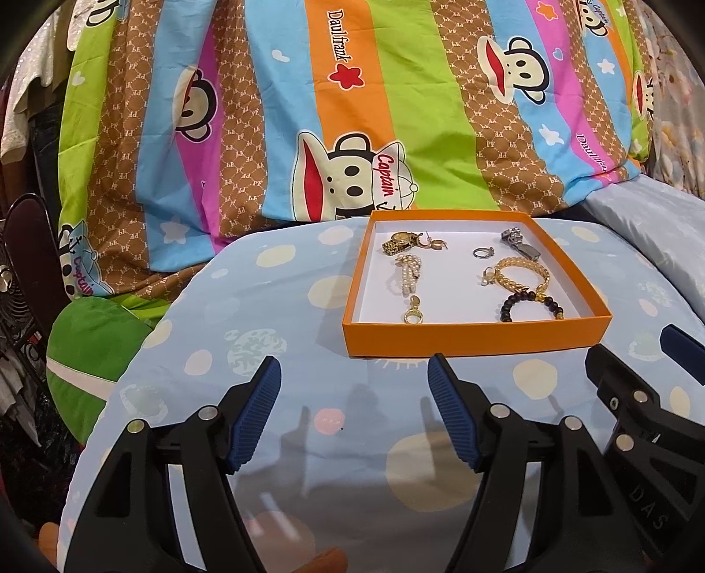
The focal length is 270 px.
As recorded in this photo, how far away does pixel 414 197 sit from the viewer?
432 mm

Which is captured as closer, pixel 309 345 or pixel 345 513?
pixel 345 513

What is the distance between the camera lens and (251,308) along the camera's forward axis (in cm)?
25.1

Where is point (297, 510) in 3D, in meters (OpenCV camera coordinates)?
(-0.029, 0.118, 0.105)

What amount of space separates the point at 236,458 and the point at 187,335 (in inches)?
8.31

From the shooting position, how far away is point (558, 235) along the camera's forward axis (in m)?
0.293

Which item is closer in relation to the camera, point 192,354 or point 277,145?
point 192,354

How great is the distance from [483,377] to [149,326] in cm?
51.8

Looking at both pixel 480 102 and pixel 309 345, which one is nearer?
pixel 309 345

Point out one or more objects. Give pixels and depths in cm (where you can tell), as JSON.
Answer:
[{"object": "dark bead bracelet", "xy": [529, 305]}, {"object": "striped monkey-print blanket", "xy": [397, 110], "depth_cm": 41.2}, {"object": "pearl bracelet", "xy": [408, 276]}, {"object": "silver nail clipper", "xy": [520, 243], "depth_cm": 27.0}, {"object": "gold chain bracelet", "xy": [522, 276]}, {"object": "orange box lid", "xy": [476, 340], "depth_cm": 16.0}]

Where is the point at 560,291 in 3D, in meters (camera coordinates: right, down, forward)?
(0.201, 0.005, 0.205)

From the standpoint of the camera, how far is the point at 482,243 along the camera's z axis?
29.2 centimetres

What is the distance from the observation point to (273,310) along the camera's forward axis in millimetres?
244

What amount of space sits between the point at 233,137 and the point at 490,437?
613 millimetres

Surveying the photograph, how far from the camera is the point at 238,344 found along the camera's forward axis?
8.38 inches

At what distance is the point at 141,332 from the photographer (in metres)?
0.360

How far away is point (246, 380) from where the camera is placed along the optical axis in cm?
18.2

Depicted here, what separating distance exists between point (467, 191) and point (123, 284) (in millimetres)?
664
